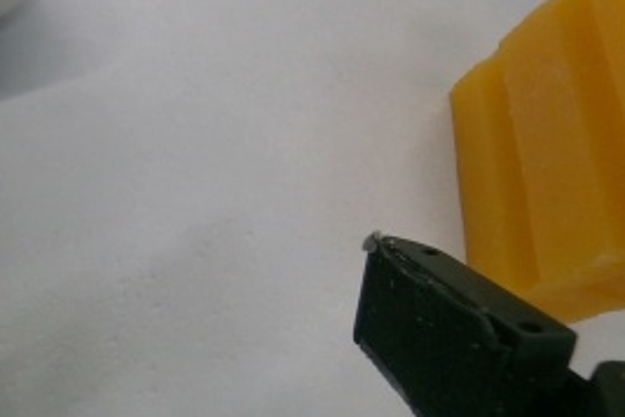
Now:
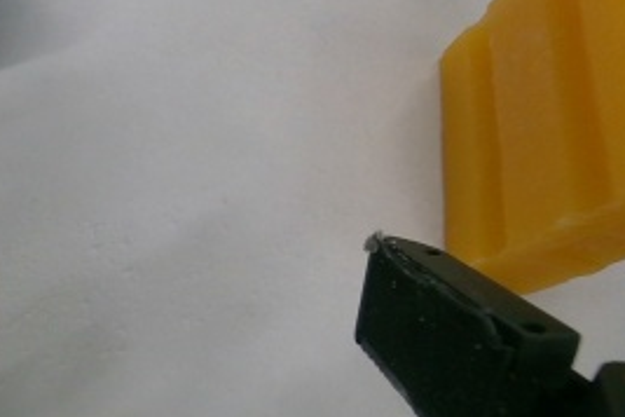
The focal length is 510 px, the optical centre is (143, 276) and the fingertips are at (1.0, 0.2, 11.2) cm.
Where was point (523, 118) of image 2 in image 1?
[548, 153]
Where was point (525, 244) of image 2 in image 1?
[562, 280]
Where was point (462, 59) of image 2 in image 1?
[474, 94]
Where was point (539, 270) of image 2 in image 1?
[571, 305]
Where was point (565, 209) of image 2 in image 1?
[603, 247]
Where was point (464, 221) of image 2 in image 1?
[490, 254]
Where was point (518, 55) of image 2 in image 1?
[537, 91]
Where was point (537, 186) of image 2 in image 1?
[570, 221]
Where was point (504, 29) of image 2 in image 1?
[519, 64]
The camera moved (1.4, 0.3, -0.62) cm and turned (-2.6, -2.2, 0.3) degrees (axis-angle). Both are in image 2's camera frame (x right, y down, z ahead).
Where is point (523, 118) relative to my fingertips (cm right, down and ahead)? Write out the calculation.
Same point in image 1: (548, 153)
Lens distortion: small
With the camera's turn undone = (548, 153) rotated by (2.6, 2.2, -0.3) degrees = (586, 121)
Disparity in x = 586 - 523 = 63 px
Pixels from centre = 586 - 143 = 443 px
Depth = (focal length * move right - pixels from centre * move ahead) / disparity = (510 * 1.4 - 443 * (-0.62)) / 63 = (714 - (-274.66)) / 63 = 988.66 / 63 = 15.7 cm
Right of the camera = (x - centre x) * depth / focal length = (523 - 143) * 15.7 / 510 = 11.7 cm
Down from the camera = (y - centre y) * depth / focal length = (118 - 276) * 15.7 / 510 = -4.9 cm
Offset = (right, down, depth) - fingertips = (11.7, -4.9, 15.7) - (1.0, 0.2, 11.2) = (10.7, -5.1, 4.5) cm
Between the fingers? no
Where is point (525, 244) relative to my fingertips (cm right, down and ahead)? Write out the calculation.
Same point in image 1: (562, 280)
Lens distortion: small
With the camera's turn undone = (562, 280) rotated by (2.6, 2.2, -0.3) degrees = (596, 254)
Disparity in x = 596 - 525 = 71 px
Pixels from centre = 596 - 143 = 453 px
Depth = (focal length * move right - pixels from centre * move ahead) / disparity = (510 * 1.4 - 453 * (-0.62)) / 71 = (714 - (-280.86)) / 71 = 994.86 / 71 = 14.0 cm
Right of the camera = (x - centre x) * depth / focal length = (525 - 143) * 14.0 / 510 = 10.5 cm
Down from the camera = (y - centre y) * depth / focal length = (244 - 276) * 14.0 / 510 = -0.9 cm
Offset = (right, down, depth) - fingertips = (10.5, -0.9, 14.0) - (1.0, 0.2, 11.2) = (9.5, -1.1, 2.8) cm
Between the fingers? no
